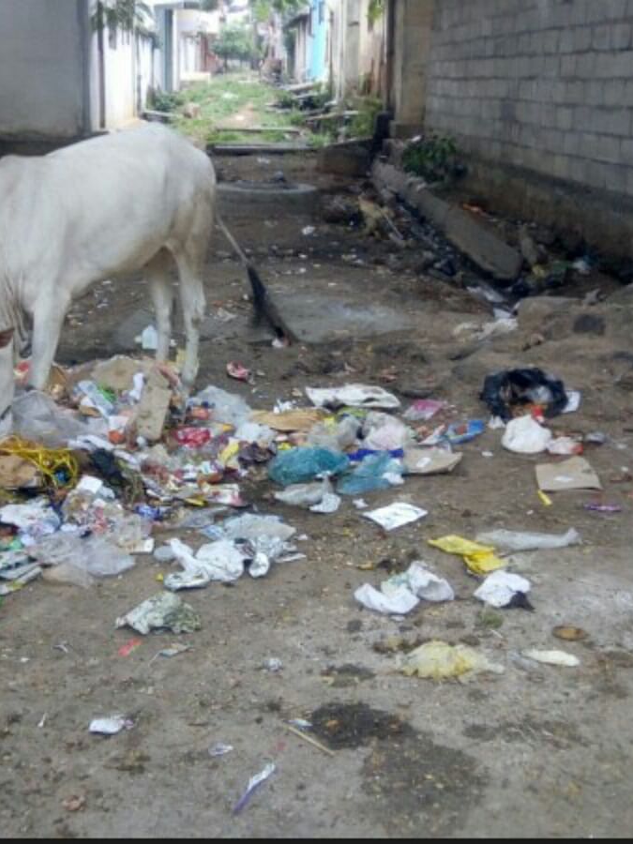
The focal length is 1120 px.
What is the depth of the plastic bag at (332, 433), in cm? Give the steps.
Endpoints: (306, 433), (358, 433)
Physical size ~ 24.8 cm
Size in the image = 358 - 306 = 52 px
Distance from the camera = focal length * physical size / size in the image = 1120 * 24.8 / 52 = 534.2 cm
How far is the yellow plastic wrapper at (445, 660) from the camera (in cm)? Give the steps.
Endpoints: (400, 667), (502, 667)
Physical size ~ 30.6 cm
Size in the image = 502 - 400 = 102 px
Distance from the camera = focal length * physical size / size in the image = 1120 * 30.6 / 102 = 336.0 cm
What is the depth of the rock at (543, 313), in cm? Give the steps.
Endpoints: (516, 317), (580, 301)
Physical size ~ 40.6 cm
Size in the image = sqrt((580 - 516)**2 + (317 - 301)**2) = 66 px
Distance from the camera = focal length * physical size / size in the image = 1120 * 40.6 / 66 = 689.0 cm
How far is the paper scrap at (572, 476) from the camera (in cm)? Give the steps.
Endpoints: (535, 478), (598, 475)
Physical size ~ 27.3 cm
Size in the image = sqrt((598 - 535)**2 + (478 - 475)**2) = 63 px
Distance from the camera = focal length * physical size / size in the image = 1120 * 27.3 / 63 = 485.3 cm
